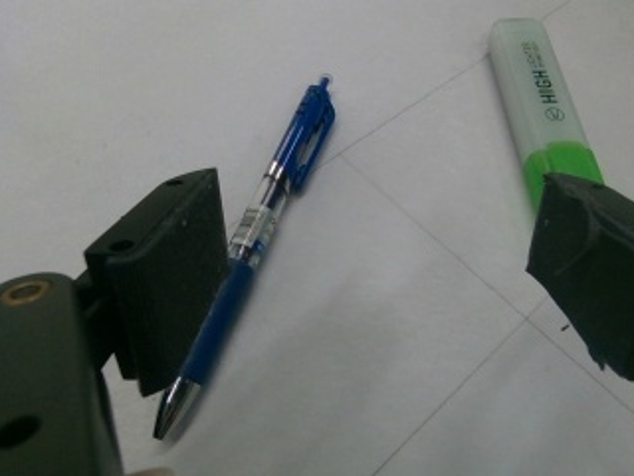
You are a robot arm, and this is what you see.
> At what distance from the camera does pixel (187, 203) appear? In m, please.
Around 0.089 metres
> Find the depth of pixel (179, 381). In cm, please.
Around 12.3 centimetres
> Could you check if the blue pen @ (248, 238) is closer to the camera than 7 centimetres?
No
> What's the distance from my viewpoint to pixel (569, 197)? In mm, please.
Around 84 millimetres
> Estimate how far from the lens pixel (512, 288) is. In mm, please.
Around 134 millimetres
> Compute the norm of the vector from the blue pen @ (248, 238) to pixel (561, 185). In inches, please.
Around 3.7 inches
